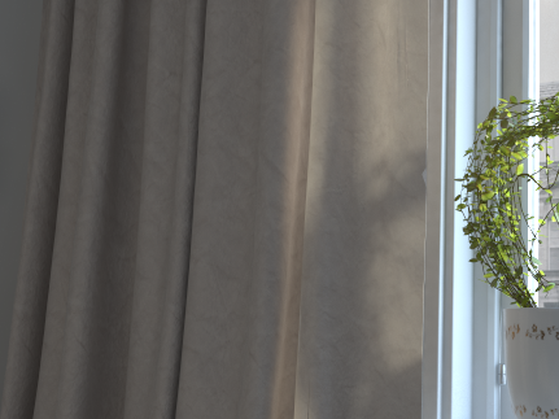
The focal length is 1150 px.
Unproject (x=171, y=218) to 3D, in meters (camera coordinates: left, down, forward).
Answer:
(0.18, 0.01, 1.94)

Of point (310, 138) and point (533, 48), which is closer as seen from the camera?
point (310, 138)

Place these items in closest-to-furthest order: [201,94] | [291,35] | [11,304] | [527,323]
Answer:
[527,323]
[291,35]
[201,94]
[11,304]

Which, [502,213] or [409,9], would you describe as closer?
[409,9]

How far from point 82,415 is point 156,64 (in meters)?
0.60

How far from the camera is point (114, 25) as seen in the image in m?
2.04

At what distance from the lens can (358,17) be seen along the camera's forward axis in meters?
1.76

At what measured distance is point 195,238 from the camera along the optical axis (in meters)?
1.86

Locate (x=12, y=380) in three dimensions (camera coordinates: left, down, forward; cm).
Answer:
(46, 30, 206)

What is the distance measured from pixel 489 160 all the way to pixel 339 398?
0.43 m

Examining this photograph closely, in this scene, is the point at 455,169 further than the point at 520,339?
Yes

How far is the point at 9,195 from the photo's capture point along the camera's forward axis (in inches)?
96.7

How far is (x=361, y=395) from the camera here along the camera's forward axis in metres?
1.69

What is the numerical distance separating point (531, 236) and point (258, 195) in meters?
0.48

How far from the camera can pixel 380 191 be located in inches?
67.3

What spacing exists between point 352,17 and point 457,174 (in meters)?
0.33

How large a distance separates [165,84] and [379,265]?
1.78ft

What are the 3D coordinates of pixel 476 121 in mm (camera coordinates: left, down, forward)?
(-338, -151, 1948)

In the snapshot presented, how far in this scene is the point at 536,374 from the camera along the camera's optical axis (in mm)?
1624

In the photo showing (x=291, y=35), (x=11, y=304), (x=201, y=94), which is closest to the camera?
(x=291, y=35)

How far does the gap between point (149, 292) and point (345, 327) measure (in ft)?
1.27

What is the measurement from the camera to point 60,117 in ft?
7.07

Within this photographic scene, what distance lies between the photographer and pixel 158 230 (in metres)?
1.95
